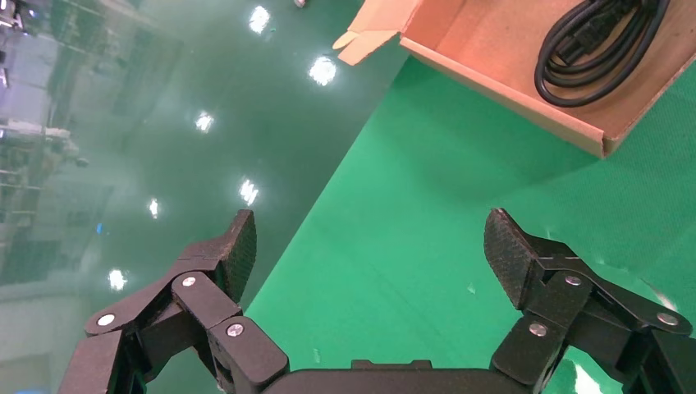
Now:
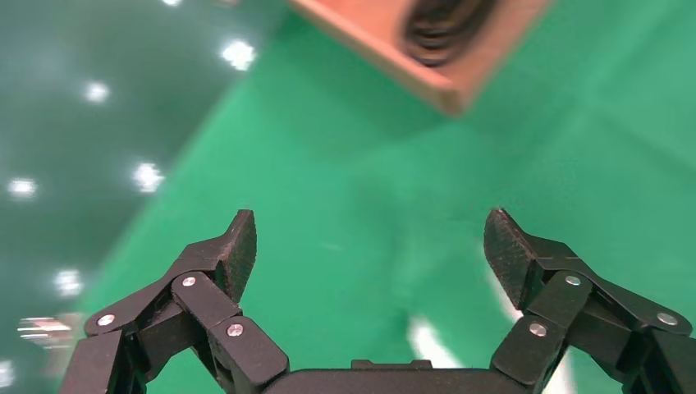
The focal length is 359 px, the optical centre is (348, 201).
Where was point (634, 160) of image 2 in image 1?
out of view
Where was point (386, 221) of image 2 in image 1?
hidden
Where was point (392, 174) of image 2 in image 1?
[535, 216]
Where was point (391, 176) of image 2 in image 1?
[533, 218]
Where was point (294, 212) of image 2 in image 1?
[432, 254]
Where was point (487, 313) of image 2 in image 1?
hidden
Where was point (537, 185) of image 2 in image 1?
out of view
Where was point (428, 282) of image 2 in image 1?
hidden
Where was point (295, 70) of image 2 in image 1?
[421, 116]
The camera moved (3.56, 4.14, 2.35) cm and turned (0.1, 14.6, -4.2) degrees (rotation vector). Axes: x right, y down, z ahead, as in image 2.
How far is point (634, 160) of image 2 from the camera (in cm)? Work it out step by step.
In image 1: out of view, so can't triangulate
Estimated depth ≈ 22.9 cm
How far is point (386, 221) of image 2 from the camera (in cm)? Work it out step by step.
In image 1: hidden, so can't triangulate
Estimated depth ≈ 28.1 cm
